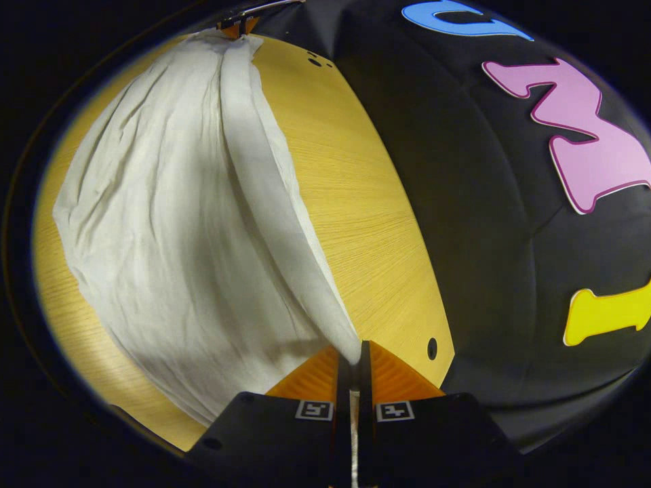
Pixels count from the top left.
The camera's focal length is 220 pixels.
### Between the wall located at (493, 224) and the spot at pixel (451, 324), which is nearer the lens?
The wall located at (493, 224).

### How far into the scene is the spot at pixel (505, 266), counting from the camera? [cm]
About 34.1 centimetres.

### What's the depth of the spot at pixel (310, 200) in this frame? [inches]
About 9.8 inches.

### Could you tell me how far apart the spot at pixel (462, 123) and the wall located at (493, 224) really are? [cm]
About 25.1 centimetres.

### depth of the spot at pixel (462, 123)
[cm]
About 31.7 centimetres.

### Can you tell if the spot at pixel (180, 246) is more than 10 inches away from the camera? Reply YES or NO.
NO.

